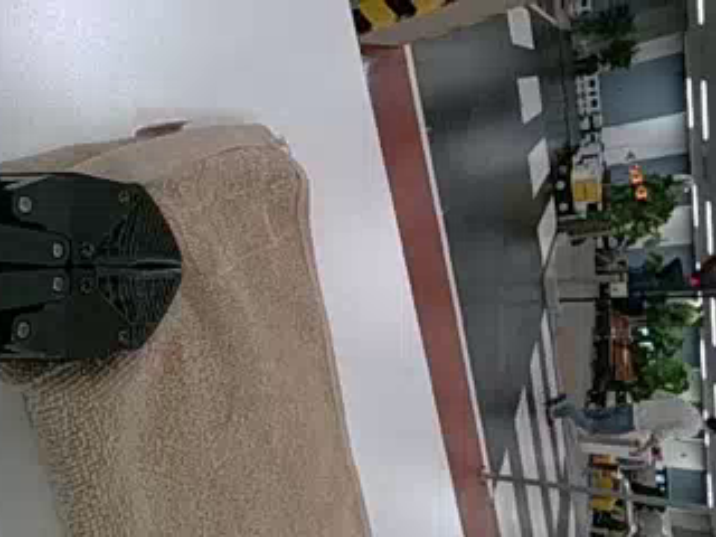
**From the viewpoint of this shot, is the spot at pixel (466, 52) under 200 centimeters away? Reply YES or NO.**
NO.

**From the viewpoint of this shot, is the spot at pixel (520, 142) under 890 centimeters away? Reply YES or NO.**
YES.

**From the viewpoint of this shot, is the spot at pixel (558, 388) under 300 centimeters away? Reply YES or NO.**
NO.

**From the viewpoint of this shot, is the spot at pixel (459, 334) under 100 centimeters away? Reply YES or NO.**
NO.

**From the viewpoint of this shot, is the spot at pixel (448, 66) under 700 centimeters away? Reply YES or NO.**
YES.

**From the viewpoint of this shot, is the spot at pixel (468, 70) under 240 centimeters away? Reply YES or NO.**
NO.

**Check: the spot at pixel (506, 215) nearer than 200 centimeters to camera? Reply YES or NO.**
NO.

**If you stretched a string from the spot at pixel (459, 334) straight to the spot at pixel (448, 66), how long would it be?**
176 centimeters.

